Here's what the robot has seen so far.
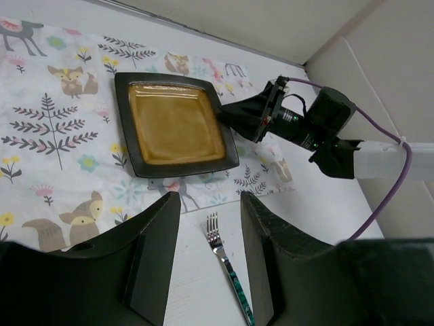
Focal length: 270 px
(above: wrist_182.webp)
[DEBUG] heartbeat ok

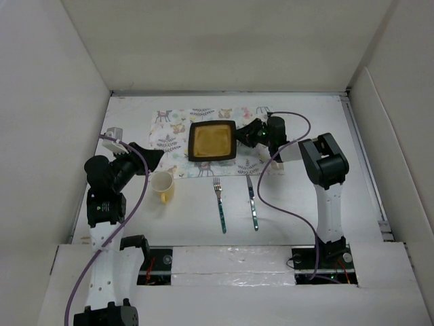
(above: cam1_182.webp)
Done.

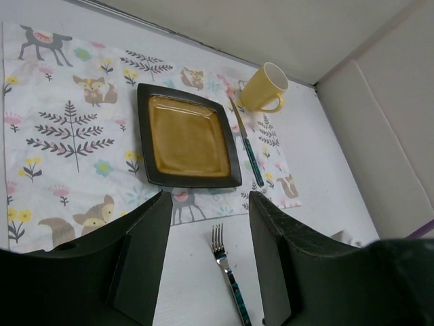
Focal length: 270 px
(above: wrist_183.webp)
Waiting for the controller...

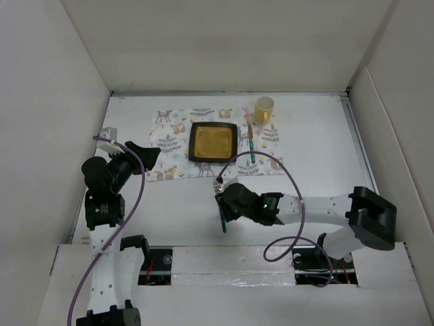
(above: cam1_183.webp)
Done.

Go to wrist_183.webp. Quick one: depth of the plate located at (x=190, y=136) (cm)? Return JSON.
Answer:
{"estimate_cm": 50.8}
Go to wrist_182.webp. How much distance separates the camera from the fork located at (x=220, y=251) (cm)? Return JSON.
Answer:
{"estimate_cm": 43.1}
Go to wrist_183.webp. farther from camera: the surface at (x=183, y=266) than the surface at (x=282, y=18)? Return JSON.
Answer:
{"estimate": false}
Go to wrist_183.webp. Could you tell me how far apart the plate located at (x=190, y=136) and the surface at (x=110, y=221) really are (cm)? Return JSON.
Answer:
{"estimate_cm": 21.7}
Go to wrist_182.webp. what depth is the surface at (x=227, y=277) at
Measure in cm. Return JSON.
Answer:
{"estimate_cm": 42.3}
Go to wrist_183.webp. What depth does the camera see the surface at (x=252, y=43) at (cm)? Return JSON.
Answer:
{"estimate_cm": 74.7}
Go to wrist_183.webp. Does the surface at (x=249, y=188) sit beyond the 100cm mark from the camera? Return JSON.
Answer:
{"estimate": false}
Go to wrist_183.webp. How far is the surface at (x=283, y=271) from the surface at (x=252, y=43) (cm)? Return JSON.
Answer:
{"estimate_cm": 77.7}
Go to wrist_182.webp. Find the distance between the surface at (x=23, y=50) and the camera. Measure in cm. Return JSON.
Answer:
{"estimate_cm": 38.2}
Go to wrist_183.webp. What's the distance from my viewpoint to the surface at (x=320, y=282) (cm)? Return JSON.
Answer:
{"estimate_cm": 5.1}
